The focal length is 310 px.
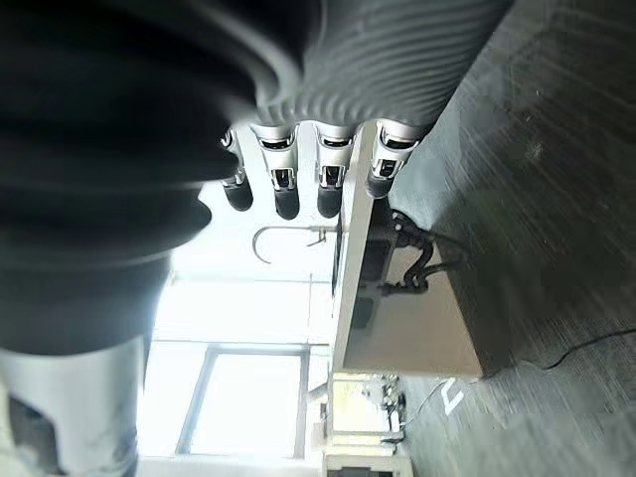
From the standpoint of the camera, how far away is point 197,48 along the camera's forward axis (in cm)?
10.8

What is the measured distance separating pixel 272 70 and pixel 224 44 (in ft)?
0.077

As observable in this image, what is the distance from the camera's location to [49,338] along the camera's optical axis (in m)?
0.128

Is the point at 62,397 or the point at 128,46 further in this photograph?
the point at 62,397

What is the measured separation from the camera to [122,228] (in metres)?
0.124

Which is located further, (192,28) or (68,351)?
(68,351)

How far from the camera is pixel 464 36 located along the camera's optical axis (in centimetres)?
14.6

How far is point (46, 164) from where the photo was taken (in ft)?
0.338

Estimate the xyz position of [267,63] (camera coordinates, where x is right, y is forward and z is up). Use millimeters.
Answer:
(-14, 124, 75)

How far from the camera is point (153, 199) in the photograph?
0.415ft

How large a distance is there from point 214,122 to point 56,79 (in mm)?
50

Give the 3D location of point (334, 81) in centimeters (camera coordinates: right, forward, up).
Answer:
(1.6, 16.5, 9.0)

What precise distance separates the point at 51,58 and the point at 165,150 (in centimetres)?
4.0

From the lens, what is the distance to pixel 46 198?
0.358 ft

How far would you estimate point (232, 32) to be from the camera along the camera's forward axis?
108 millimetres

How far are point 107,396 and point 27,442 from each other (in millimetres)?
40

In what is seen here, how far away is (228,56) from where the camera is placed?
11.4 cm

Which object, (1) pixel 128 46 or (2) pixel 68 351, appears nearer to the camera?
(1) pixel 128 46

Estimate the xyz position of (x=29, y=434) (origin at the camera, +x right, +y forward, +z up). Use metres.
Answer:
(-0.123, 0.140, -0.082)

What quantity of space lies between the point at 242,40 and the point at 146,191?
0.066 metres

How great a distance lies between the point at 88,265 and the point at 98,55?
0.247 ft
